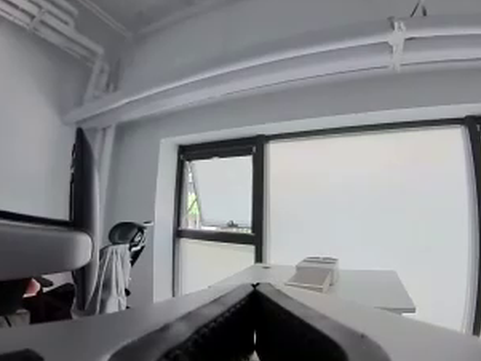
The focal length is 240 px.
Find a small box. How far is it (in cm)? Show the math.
Position in the image: (312, 272)
Edges: (295, 269), (338, 277)
Size in pixels = sqrt((338 - 295)**2 + (277 - 269)**2) = 44 px
Actual size ~ 21.6 cm
Distance = focal length * actual size / size in pixels = 240 * 21.6 / 44 = 117.8 cm
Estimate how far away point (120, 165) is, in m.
2.382
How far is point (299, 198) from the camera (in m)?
1.907
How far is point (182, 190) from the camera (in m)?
2.335
